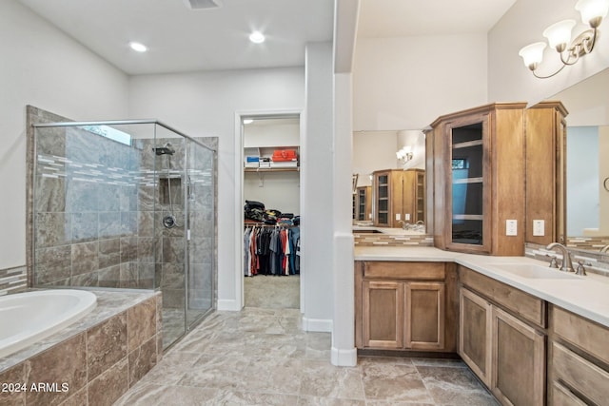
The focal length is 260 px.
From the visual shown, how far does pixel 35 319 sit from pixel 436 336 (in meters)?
2.93

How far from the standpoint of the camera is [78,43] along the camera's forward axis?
2.55 m

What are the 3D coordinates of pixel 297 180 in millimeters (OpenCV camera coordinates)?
(-141, -452, 5145)

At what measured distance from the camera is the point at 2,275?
6.40 feet

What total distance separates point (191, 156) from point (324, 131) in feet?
4.95

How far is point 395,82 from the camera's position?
2598 millimetres

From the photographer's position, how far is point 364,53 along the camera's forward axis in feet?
8.55

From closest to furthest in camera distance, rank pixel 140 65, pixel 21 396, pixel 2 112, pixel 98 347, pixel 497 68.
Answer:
pixel 21 396 < pixel 98 347 < pixel 2 112 < pixel 497 68 < pixel 140 65

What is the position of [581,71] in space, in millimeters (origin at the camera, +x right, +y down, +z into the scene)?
(1776, -841, 1665)

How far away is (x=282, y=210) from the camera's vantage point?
5180 mm

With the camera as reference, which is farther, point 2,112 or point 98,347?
point 2,112

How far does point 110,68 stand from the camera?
293 cm

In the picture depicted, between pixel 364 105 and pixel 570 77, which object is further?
pixel 364 105

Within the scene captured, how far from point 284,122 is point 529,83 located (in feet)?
11.4

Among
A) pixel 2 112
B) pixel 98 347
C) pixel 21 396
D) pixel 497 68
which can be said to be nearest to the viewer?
pixel 21 396

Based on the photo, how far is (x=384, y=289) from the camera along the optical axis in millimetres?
2025

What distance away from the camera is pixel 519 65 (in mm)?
2156

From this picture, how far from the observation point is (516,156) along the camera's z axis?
204 cm

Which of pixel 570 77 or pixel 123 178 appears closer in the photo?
pixel 570 77

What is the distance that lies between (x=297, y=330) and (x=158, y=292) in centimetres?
132

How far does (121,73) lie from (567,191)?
4385 millimetres

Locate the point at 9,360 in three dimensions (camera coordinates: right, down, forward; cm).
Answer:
(-132, 71, 116)

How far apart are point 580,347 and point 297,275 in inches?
147
